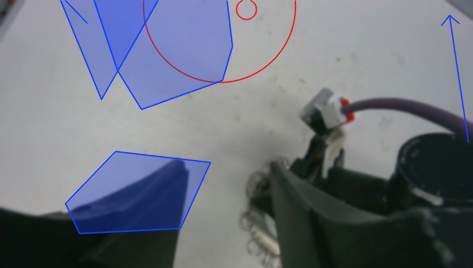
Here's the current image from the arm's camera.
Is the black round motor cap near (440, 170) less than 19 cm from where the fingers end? yes
